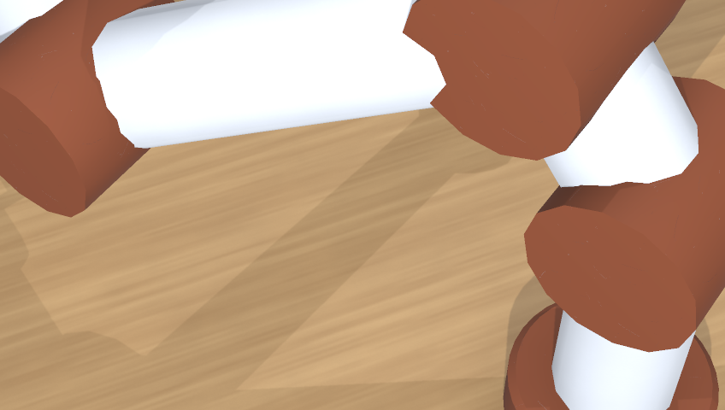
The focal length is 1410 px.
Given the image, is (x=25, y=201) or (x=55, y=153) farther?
(x=25, y=201)

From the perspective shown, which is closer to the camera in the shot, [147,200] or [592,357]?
[592,357]

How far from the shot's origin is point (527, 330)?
0.750m

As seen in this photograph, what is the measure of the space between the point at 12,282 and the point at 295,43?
301mm

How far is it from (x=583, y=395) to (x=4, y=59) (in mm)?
321

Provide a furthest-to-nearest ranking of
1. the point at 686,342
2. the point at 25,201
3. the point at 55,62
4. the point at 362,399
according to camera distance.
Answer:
the point at 25,201, the point at 362,399, the point at 686,342, the point at 55,62

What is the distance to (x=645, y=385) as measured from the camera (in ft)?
2.230

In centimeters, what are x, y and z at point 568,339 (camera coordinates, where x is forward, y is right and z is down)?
(68.5, 10.0, 6.5)

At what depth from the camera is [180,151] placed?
871mm

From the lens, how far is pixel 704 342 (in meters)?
0.786

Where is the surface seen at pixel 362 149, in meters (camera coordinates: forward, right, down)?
(0.872, 0.000, -0.035)

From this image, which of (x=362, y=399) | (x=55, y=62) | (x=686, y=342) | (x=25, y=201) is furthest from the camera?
(x=25, y=201)

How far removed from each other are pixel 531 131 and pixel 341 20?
92 millimetres

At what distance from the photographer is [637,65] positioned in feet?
1.862

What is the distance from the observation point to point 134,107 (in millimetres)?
628

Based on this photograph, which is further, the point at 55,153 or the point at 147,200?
the point at 147,200

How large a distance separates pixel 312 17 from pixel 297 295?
25.2cm

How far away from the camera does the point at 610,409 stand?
2.293ft

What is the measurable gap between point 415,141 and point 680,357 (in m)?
0.259

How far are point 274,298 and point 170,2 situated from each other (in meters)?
0.212

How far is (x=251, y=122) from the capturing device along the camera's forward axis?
24.46 inches

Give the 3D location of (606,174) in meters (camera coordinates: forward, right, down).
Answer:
(0.580, 0.100, -0.012)

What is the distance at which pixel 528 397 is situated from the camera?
2.375ft
